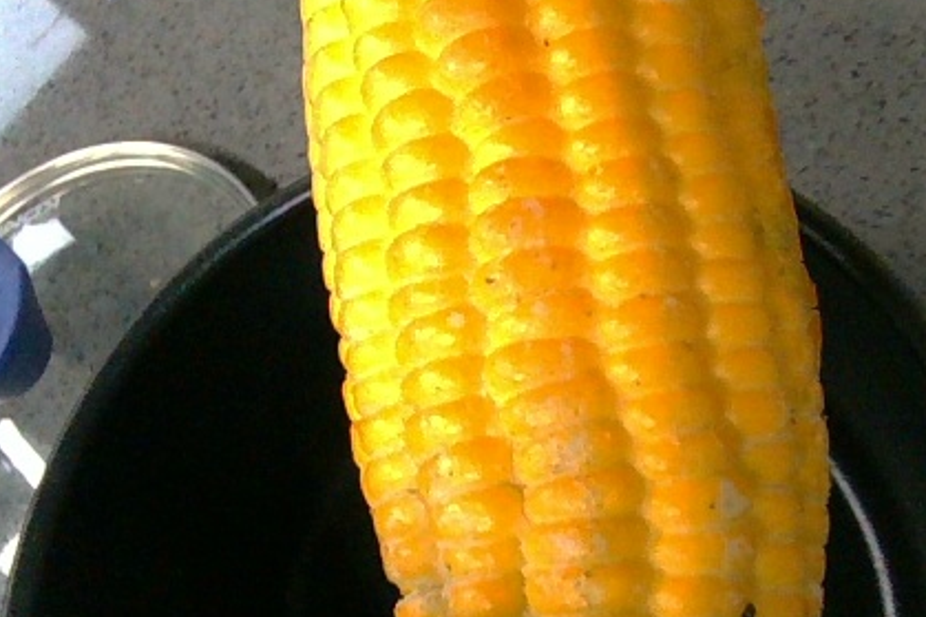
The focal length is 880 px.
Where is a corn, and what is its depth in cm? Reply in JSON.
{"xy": [575, 319], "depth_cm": 7.0}
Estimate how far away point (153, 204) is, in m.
0.291
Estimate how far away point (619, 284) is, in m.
0.070
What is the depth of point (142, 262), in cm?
28.5
